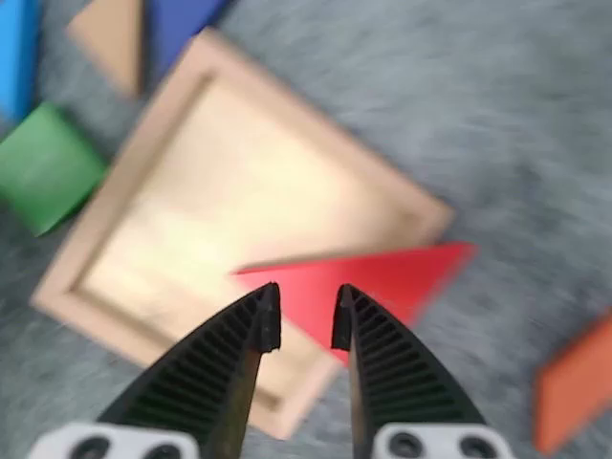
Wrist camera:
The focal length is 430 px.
### Find the depth of the square wooden tray seen at (230,191).
about 17.6 cm

### What's the range from the camera to the point at (202,68)?
about 16.3 cm

### How far off is the flat red triangle seen at (392,273) from whoever took this picture?
about 17.6 cm

### Say the depth of the point at (157,314).
about 18.3 cm

### What's the camera's distance to the point at (263,117)?
about 17.2 cm

### What distance separates the point at (183,72) from the camera?
about 16.3 cm

